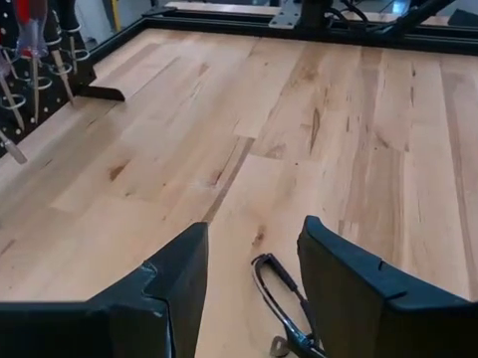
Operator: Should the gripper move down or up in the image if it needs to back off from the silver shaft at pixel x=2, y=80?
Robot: down
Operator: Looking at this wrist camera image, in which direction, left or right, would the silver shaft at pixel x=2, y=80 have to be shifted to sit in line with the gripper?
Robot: right
